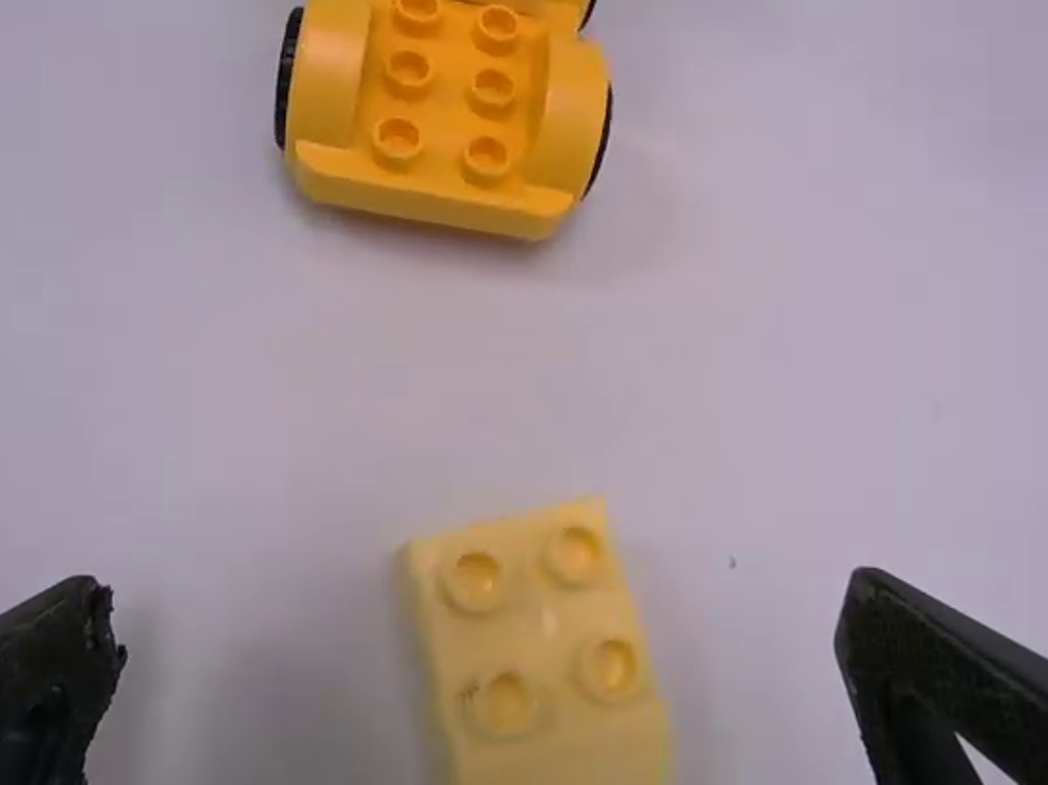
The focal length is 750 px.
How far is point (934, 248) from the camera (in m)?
0.182
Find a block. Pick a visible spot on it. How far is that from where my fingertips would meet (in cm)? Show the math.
Where the fingertips would meet: at (476, 616), depth: about 9.5 cm
Block: at (542, 700), depth: about 10.4 cm
Forward = object depth - fingertip depth = 10.4 - 9.5 = 0.9 cm
Right of the fingertips: about 0.9 cm
Down from the fingertips: about 1.5 cm
Straight-line distance = sqrt(forward^2 + right^2 + down^2) = sqrt(0.9^2 + 0.9^2 + 1.5^2) = 2.0 cm
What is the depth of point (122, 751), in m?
0.108
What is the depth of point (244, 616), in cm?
11.8
